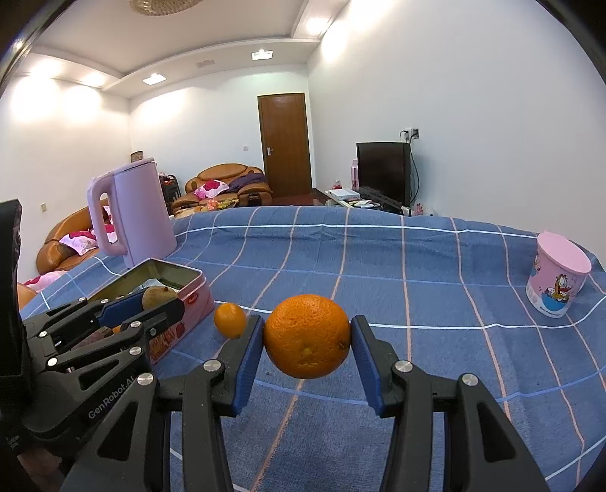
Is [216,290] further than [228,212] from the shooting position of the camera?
No

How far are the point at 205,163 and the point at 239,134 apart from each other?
0.819 meters

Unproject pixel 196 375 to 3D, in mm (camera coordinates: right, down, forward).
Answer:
(-38, 40, 67)

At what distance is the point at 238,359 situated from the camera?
0.081m

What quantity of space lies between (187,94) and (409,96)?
12.898ft

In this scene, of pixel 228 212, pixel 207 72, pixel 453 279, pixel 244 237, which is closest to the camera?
pixel 453 279

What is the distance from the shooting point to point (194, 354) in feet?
0.659

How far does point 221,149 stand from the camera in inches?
144.41

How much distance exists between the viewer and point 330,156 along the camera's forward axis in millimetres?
3234

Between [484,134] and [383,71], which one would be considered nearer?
[484,134]

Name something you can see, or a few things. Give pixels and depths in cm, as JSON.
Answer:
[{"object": "large orange", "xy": [306, 336], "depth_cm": 10.2}]

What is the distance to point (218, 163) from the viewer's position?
3.764 meters

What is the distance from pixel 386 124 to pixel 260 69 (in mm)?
3230

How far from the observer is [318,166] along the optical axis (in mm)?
3970

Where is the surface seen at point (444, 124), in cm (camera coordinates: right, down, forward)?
(82.7, -80.6, 102.3)

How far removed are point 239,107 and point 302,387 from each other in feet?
14.767

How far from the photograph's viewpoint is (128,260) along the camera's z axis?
1.267ft

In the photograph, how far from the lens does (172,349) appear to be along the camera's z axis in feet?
0.677
